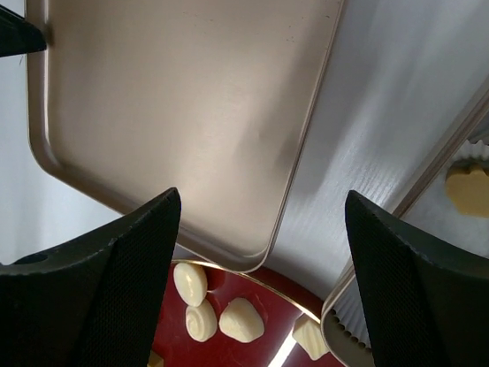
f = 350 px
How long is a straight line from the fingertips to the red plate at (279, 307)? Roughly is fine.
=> about 14 cm
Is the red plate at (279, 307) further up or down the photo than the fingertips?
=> down
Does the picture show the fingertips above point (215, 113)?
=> no
